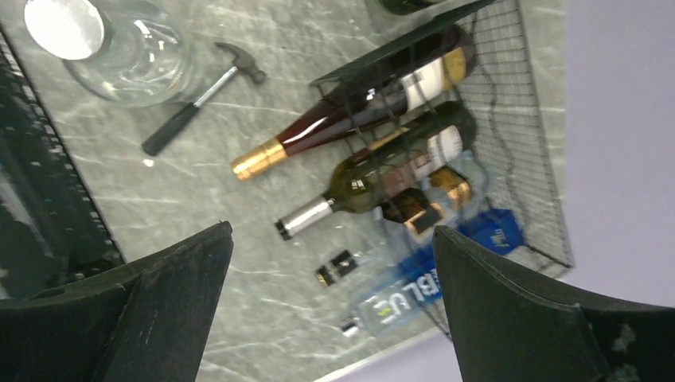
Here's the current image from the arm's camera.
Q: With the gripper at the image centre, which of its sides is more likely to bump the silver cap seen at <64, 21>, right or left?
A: left
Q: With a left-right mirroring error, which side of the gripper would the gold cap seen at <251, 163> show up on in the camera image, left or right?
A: right
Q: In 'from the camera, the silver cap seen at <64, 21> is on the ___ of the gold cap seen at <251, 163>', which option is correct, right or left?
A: left
